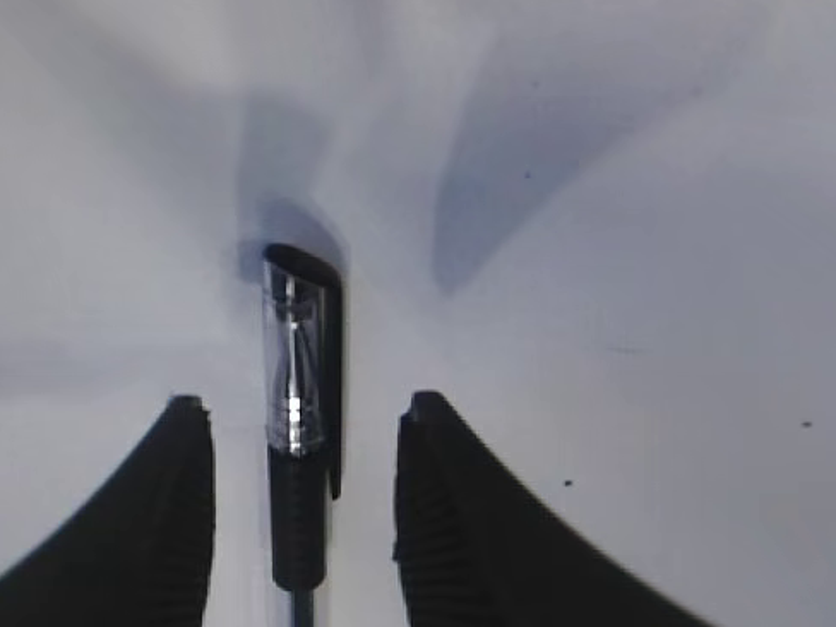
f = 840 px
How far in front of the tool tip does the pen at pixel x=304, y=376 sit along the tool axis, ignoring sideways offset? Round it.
2 cm.

